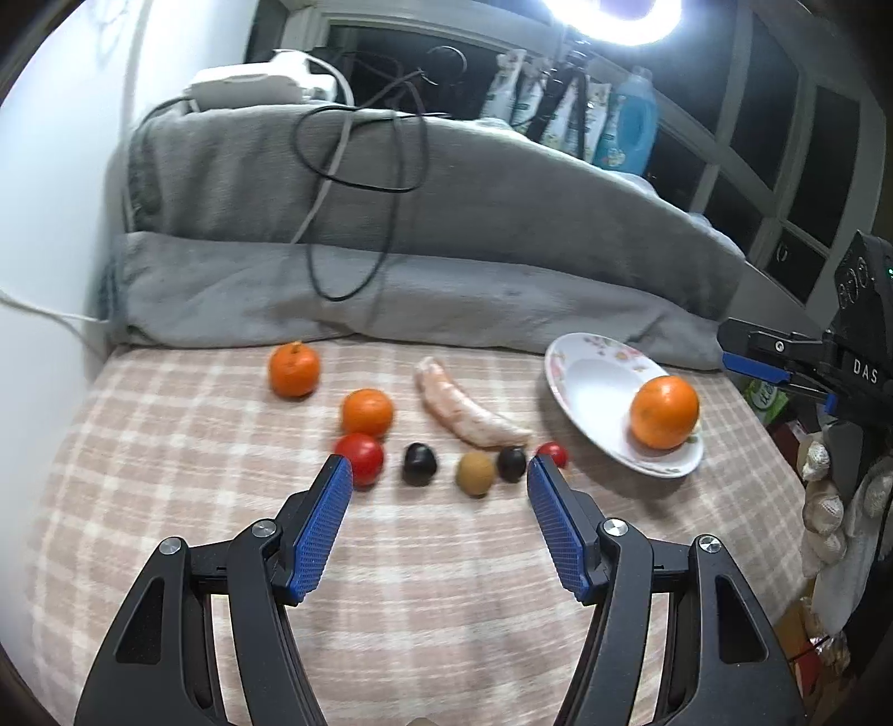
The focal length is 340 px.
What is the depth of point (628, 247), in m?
0.34
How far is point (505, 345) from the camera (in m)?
0.33
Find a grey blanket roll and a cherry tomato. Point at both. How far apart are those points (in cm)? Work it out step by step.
Grey blanket roll: pixel (578, 251), depth ≈ 33.7 cm
Cherry tomato: pixel (361, 449), depth ≈ 19.3 cm
Difference in the image plane ≈ 26.4 cm
Depth difference = 33.7 - 19.3 = 14.4 cm
Distance = sqrt(difference in the image plane^2 + depth difference^2) = sqrt(26.4^2 + 14.4^2) = 30.1 cm
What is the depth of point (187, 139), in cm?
18.6
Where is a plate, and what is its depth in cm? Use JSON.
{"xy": [593, 374], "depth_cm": 32.1}
